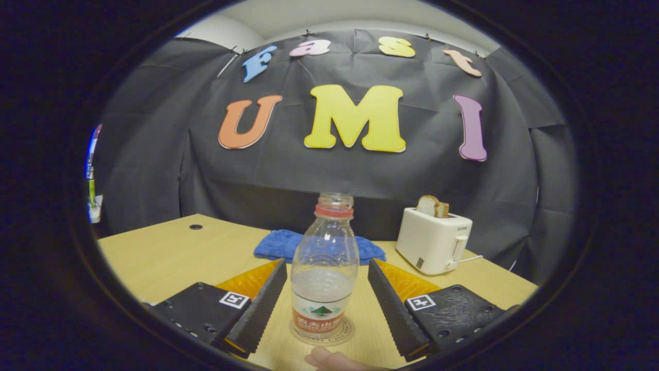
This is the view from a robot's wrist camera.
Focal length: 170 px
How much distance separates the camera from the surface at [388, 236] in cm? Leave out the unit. 55.3
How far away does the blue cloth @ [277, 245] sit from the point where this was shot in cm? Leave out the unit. 37.1
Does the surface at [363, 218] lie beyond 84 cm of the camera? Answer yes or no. no
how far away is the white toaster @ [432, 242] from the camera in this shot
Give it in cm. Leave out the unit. 30.8
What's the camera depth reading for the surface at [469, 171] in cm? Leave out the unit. 42.8
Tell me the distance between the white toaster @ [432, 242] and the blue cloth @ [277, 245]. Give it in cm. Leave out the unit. 37.2
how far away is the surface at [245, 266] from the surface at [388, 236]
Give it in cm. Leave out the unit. 47.8
